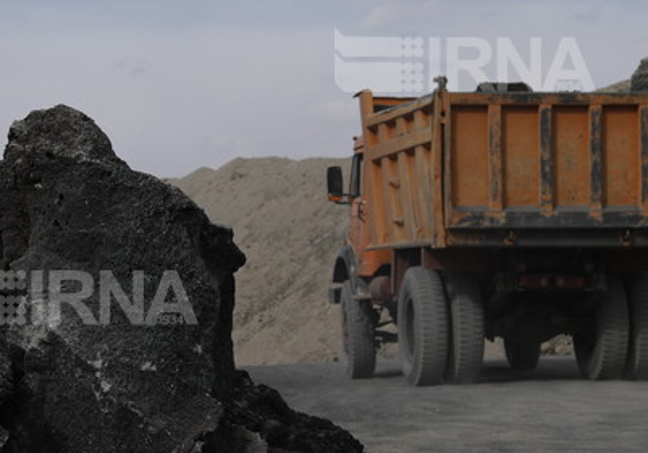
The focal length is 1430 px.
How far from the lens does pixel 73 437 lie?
4626mm

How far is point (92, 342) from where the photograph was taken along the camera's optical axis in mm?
4733

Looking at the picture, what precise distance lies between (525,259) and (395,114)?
6.26 feet

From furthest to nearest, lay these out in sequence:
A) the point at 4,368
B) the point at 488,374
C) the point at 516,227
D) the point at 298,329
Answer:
the point at 298,329 > the point at 488,374 > the point at 516,227 > the point at 4,368

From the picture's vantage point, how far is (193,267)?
5.05 meters

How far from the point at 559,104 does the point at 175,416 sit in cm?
916

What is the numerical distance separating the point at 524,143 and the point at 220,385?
8.45 metres

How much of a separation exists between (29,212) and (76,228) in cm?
35

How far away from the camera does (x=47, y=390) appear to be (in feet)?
15.4

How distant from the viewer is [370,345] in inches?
635

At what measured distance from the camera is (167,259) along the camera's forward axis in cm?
503

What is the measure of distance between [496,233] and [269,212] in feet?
95.6

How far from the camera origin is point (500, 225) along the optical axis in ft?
42.6

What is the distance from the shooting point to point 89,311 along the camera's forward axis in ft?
15.8

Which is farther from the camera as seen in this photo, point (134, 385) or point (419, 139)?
point (419, 139)

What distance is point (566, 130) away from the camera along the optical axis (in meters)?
13.3

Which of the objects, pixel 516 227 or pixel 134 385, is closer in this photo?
pixel 134 385

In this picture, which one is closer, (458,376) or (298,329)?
(458,376)

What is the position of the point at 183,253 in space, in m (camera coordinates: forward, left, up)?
(5.07, 0.50, -0.09)

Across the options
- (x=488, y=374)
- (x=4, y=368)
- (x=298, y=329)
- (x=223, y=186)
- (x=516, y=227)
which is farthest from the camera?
(x=223, y=186)

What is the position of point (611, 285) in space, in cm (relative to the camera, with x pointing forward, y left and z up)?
(1410, -276, -57)

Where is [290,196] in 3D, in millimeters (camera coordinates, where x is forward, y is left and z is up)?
(43445, 1040, 903)

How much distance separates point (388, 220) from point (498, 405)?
3.37 m
